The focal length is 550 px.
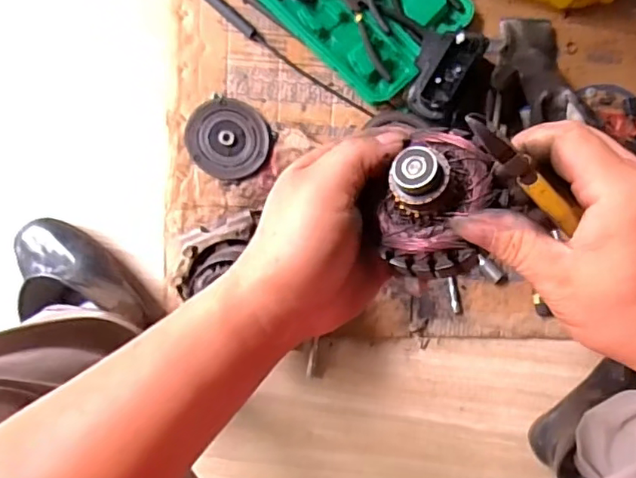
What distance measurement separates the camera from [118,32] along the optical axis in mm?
1956

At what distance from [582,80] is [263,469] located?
0.72 m

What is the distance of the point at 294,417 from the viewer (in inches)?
29.98

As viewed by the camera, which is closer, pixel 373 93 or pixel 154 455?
pixel 154 455

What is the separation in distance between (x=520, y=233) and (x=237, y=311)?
138 millimetres

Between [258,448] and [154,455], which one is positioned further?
[258,448]

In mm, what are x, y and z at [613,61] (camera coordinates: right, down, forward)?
(441, -265, 784)

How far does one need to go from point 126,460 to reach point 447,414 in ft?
1.90

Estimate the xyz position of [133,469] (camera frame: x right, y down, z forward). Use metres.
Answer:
(-0.081, 0.105, 0.263)

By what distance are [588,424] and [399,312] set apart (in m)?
0.30

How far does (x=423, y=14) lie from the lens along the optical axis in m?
0.80

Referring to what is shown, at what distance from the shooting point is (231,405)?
0.969ft

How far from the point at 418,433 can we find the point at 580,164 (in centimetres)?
61.0

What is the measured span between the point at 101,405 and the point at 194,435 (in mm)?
46

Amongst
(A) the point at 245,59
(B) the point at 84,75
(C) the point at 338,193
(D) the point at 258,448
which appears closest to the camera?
(C) the point at 338,193

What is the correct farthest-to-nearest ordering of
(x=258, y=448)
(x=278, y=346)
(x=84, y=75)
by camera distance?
1. (x=84, y=75)
2. (x=258, y=448)
3. (x=278, y=346)

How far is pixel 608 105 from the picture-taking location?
2.519 feet

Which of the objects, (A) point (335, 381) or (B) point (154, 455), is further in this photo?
(A) point (335, 381)

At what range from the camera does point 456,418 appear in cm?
74.6

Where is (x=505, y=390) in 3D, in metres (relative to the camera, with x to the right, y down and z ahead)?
(0.272, 0.220, 0.749)

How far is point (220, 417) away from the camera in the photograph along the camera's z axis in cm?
29.5

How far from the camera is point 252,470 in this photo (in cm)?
75.8

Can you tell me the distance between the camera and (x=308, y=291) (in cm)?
27.8
